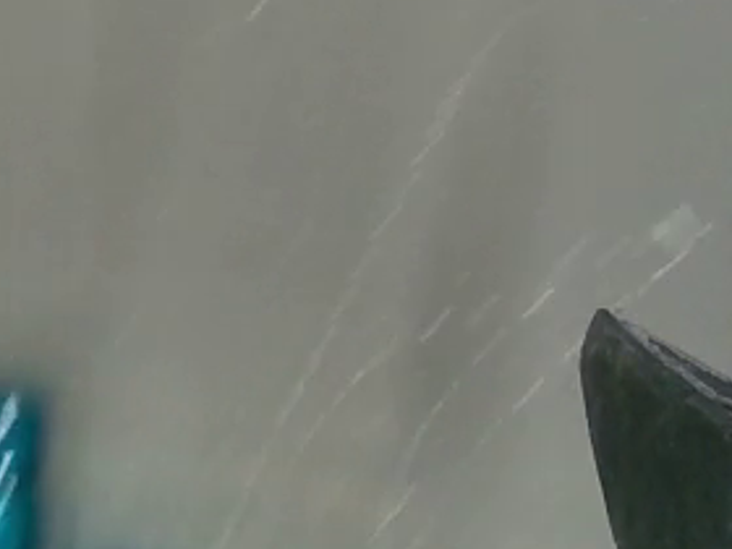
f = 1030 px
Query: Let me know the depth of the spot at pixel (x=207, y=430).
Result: 350mm
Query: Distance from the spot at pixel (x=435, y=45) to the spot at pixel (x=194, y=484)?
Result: 170mm
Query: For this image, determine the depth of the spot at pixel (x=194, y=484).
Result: 349mm
